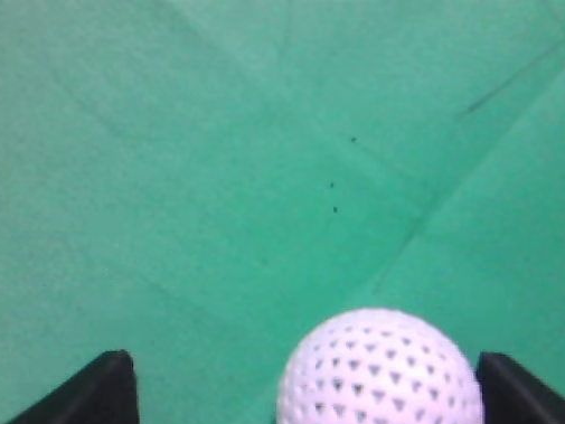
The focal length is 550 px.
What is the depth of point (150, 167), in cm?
13.1
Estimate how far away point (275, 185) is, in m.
0.13
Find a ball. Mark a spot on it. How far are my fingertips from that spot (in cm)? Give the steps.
Where the fingertips would meet: at (308, 394), depth ≈ 12.0 cm
Ball: at (380, 411), depth ≈ 9.3 cm
Ahead = object depth − fingertip depth = 9.3 − 12.0 = -2.7 cm
Right of the fingertips ≈ 1.2 cm
Down from the fingertips ≈ -0.5 cm
Straight-line distance = √(ahead² + right² + down²) = √((-2.7)² + 1.2² + (-0.5)²) = 3.0 cm
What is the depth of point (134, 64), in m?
0.13
